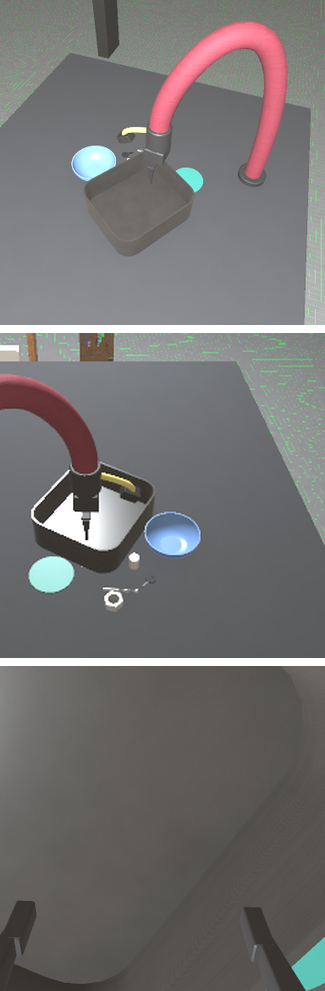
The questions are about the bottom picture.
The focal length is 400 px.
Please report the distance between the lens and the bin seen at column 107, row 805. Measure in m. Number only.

0.200

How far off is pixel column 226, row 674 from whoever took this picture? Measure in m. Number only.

0.172

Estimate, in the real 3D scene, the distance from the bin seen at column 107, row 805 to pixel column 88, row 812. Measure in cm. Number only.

1.0

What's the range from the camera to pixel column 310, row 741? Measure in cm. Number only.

17.6

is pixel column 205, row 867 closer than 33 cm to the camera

yes

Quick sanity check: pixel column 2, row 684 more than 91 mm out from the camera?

yes

